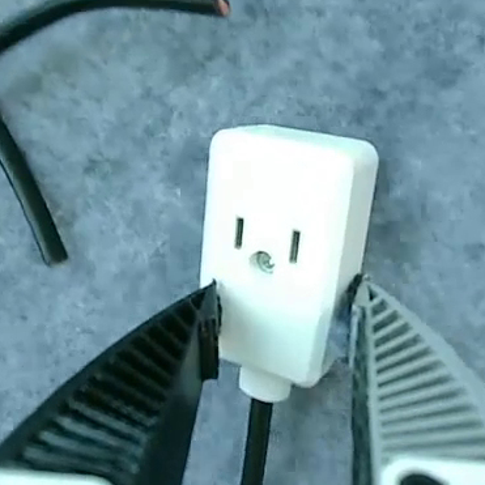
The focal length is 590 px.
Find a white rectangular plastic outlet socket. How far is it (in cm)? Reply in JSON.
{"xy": [286, 215], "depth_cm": 12.3}
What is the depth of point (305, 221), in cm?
12.2
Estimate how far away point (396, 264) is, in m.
0.137
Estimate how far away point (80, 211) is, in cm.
15.1
